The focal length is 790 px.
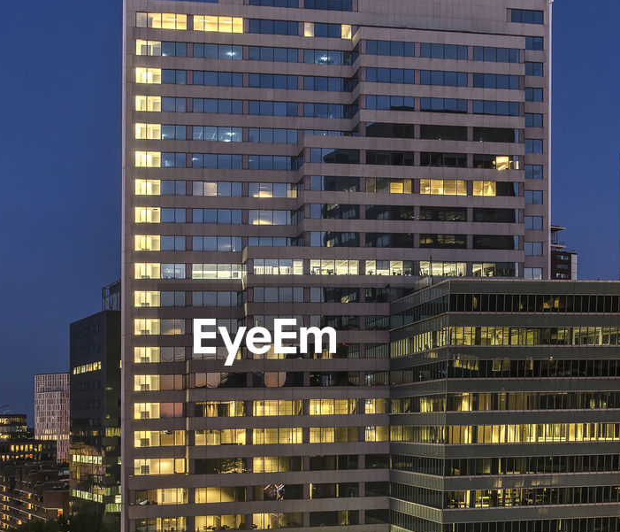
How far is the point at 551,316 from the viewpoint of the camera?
79.3 m

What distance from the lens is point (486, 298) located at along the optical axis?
257 ft

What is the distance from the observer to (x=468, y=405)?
3060 inches

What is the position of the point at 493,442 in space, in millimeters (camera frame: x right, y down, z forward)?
(18474, 17697, 77637)

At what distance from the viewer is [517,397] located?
78606mm

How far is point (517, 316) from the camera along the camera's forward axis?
78.7m

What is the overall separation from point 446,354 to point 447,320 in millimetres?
3321

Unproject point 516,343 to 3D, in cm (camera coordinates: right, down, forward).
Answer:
(2078, 793, 7879)

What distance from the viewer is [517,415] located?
78253 mm

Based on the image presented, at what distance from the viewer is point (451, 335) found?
7727 cm

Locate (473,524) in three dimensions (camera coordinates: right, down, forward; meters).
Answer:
(16.28, 25.69, 76.27)

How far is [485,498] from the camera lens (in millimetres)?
77084

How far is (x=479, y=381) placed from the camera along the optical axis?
77.9m
